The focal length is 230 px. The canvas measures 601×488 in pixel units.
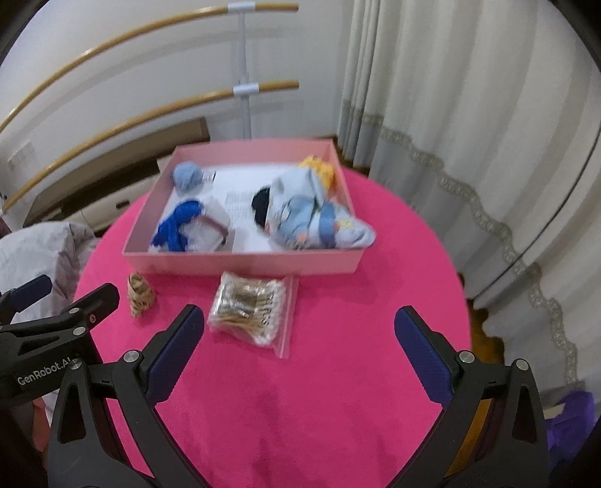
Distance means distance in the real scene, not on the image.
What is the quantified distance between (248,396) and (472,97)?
111.6 cm

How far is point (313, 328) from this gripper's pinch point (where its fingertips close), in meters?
0.115

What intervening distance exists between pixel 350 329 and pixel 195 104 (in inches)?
45.20

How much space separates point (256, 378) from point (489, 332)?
3.848 ft

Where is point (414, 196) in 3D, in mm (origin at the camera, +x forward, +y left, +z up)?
(1190, -645, 260)

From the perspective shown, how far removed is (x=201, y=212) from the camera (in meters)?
0.270

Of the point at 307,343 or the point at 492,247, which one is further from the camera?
the point at 492,247

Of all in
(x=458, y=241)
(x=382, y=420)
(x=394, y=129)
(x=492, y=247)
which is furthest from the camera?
(x=394, y=129)

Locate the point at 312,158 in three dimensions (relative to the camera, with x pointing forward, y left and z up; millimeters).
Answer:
(343, -19, 130)

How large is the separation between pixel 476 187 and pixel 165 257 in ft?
3.664

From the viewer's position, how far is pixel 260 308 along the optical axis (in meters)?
0.216

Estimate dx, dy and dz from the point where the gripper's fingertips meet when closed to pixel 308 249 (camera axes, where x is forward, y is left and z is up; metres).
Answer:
(0.113, -0.007, 0.030)

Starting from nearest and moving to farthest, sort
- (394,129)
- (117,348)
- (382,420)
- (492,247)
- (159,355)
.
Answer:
(159,355) < (382,420) < (117,348) < (492,247) < (394,129)

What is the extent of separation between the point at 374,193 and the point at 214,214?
9.88 inches

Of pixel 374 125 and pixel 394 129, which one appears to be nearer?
pixel 394 129

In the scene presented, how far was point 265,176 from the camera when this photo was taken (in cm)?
38.2

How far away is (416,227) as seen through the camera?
32.5 centimetres

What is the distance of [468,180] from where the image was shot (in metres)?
0.809

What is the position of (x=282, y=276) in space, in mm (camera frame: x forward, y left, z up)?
(262, 20, -39)

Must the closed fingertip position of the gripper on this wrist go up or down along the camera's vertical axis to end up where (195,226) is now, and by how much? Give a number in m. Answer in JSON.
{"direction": "up", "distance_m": 0.056}

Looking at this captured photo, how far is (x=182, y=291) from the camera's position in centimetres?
24.8

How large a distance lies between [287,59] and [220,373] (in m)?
1.583

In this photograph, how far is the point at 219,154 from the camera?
0.378 metres

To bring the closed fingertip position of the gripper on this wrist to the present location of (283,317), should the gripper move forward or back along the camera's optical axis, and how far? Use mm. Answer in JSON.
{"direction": "forward", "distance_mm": 94}

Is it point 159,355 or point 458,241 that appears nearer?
point 159,355

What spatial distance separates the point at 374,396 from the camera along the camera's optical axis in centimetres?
18.7

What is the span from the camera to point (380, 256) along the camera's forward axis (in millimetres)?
289
